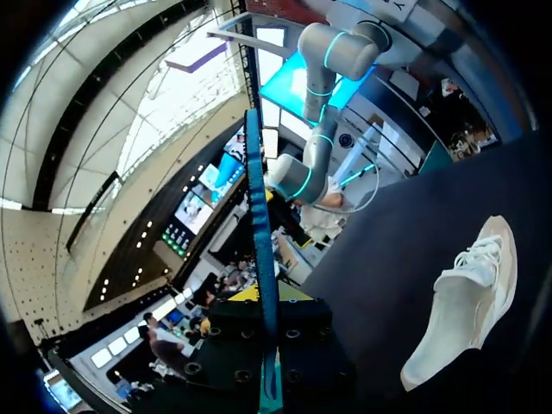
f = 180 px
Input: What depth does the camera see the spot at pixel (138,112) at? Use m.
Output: 3.44 metres.
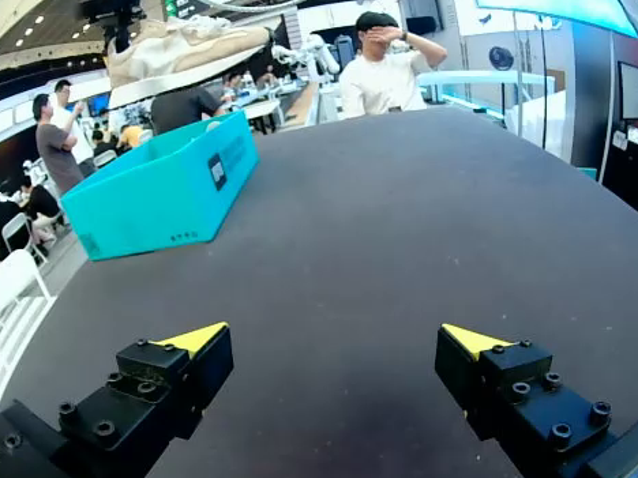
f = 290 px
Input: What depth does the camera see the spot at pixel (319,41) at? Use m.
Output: 2.77 metres.
